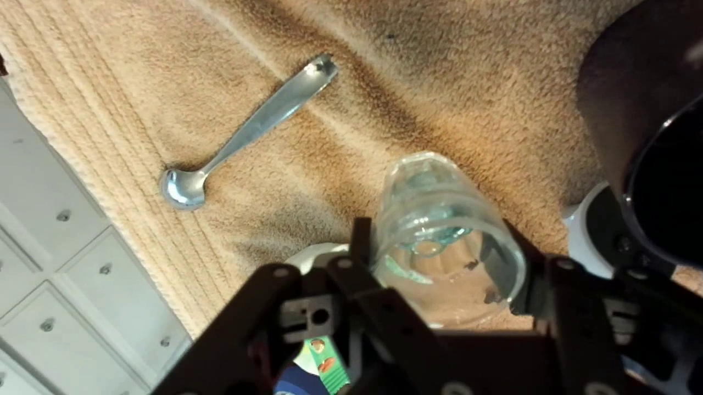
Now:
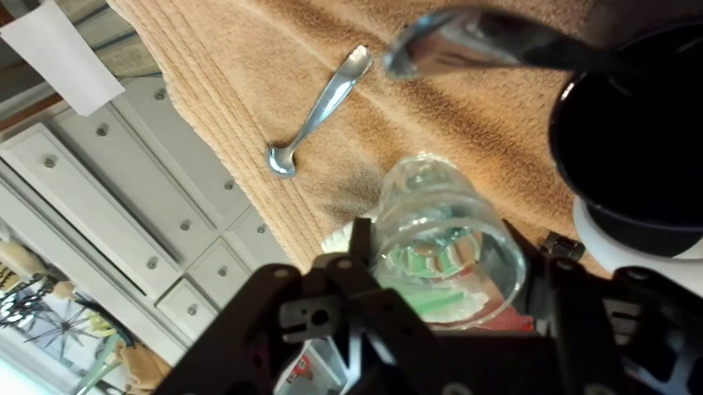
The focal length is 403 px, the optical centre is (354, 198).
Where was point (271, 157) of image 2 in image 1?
[171, 182]
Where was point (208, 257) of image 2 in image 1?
[27, 307]
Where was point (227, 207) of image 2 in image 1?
[59, 242]
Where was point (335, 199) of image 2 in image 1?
[253, 237]
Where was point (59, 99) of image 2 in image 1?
out of view
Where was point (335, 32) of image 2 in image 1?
[294, 32]
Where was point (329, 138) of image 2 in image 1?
[259, 162]
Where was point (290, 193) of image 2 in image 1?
[188, 229]
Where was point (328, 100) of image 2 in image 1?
[267, 115]
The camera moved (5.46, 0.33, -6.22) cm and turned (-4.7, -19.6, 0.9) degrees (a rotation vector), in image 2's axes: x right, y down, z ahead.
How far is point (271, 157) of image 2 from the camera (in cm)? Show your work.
In image 1: (171, 182)
Lens distortion: small
Corrected for the turn = (171, 182) rotated by (4.7, 19.6, -0.9) degrees = (319, 153)
Parallax in x = 319 − 271 = 48 px
Pixels from centre = 319 − 354 = -35 px
Depth = (focal length × move right − pixels from centre × move ahead) ÷ parallax = (403 × 5.46 − (-35) × (-6.22)) ÷ 48 = (2200.38 − 217.7) ÷ 48 = 1982.68 ÷ 48 = 41.3 cm
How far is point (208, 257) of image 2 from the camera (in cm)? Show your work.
In image 1: (27, 307)
Lens distortion: small
Corrected for the turn = (27, 307) rotated by (4.7, 19.6, -0.9) degrees = (216, 259)
Parallax in x = 216 − 208 = 8 px, too small to triangulate
Estimated depth ≈ 166.2 cm
